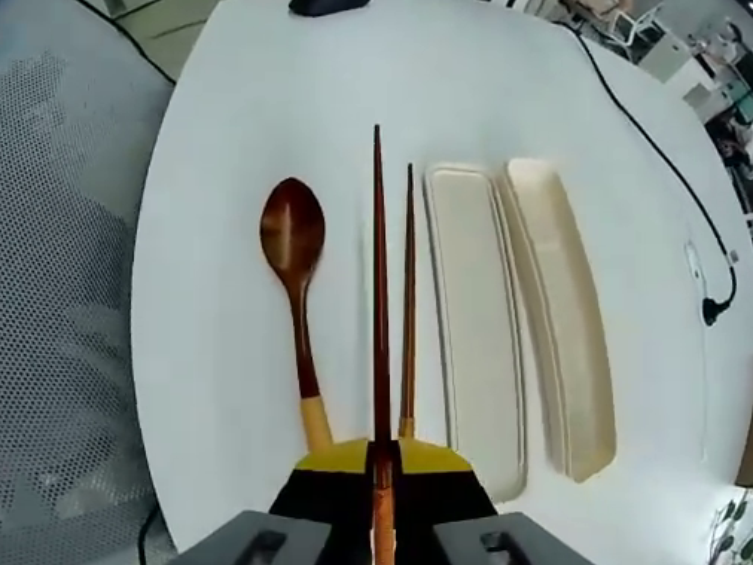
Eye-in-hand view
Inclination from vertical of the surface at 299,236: 70 degrees
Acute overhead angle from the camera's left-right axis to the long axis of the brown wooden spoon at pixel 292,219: 85 degrees
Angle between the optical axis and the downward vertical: 16 degrees
